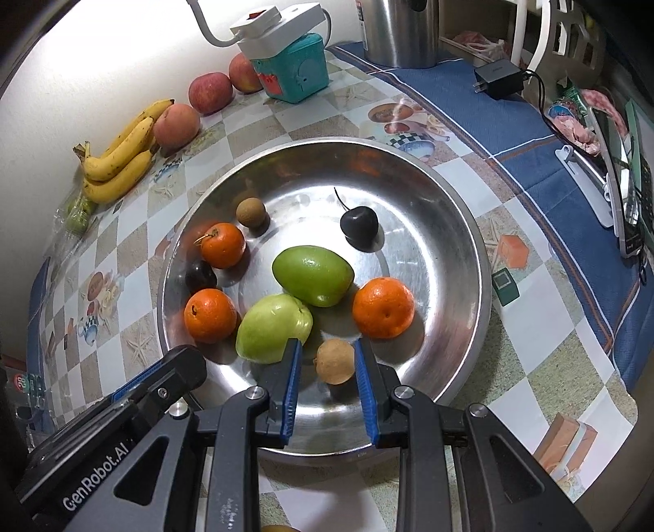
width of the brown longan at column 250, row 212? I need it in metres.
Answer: Roughly 0.025 metres.
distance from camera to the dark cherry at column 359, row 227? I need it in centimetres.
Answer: I'd estimate 17.0 centimetres.
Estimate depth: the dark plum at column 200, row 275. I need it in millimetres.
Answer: Roughly 174 millimetres from the viewpoint.
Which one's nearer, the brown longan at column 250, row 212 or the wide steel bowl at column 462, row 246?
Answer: the wide steel bowl
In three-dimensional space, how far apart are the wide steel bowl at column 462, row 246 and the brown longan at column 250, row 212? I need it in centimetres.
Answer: Roughly 15.8 centimetres.
